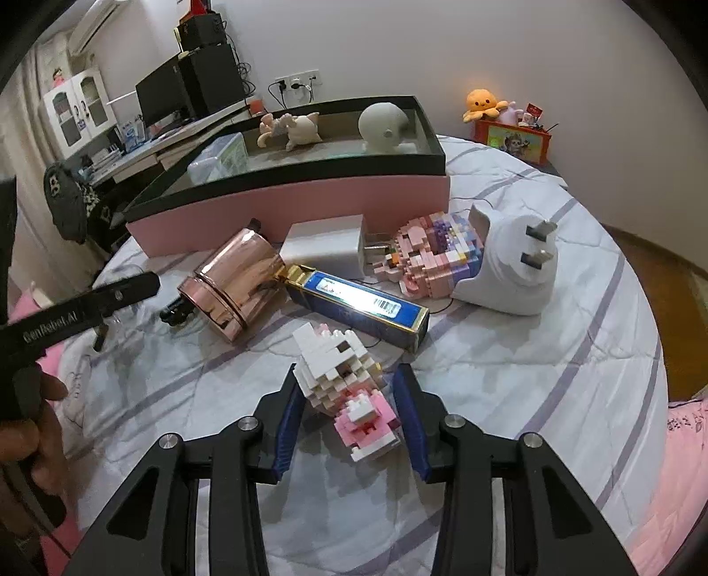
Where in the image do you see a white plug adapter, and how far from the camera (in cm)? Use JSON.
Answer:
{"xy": [509, 270], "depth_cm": 9.9}

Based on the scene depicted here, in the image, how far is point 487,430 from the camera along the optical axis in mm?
94

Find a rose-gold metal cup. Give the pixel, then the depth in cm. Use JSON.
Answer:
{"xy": [235, 284], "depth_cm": 12.9}

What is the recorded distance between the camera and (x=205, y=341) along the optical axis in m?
0.147

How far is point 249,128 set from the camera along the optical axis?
0.322 m

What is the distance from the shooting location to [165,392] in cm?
12.7

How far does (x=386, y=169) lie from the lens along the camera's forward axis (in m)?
0.143

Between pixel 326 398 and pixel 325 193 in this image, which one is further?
pixel 325 193

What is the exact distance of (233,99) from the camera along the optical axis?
99.4 cm

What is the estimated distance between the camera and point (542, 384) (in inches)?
3.93

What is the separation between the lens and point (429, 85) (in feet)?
2.985

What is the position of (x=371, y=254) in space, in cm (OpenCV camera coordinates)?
(1.4, -2.9, 15.9)

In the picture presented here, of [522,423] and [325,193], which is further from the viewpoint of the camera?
[325,193]

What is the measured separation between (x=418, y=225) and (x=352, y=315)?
68mm

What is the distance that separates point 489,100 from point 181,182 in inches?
44.82

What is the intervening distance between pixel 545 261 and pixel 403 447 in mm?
96

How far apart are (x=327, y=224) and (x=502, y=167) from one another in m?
0.204

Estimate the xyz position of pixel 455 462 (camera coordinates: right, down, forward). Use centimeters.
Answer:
(2.8, 4.2, 6.0)

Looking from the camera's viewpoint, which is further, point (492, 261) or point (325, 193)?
point (325, 193)

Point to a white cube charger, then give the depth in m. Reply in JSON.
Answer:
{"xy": [328, 248], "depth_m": 0.151}
